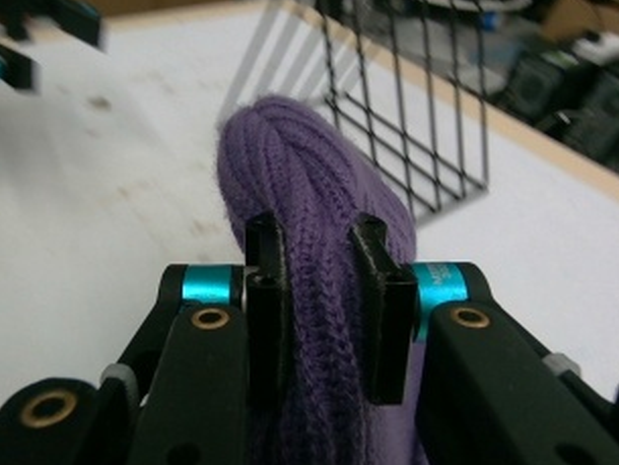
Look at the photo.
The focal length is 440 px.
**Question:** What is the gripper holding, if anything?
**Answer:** A purple knitted item

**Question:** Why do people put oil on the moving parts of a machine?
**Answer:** Oil reduces friction, so the parts move smoothly and wear out more slowly.

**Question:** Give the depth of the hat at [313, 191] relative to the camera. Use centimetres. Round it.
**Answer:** 11 cm

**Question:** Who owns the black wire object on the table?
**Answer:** Can't tell from the photo

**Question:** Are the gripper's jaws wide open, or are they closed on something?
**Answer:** Closed on something

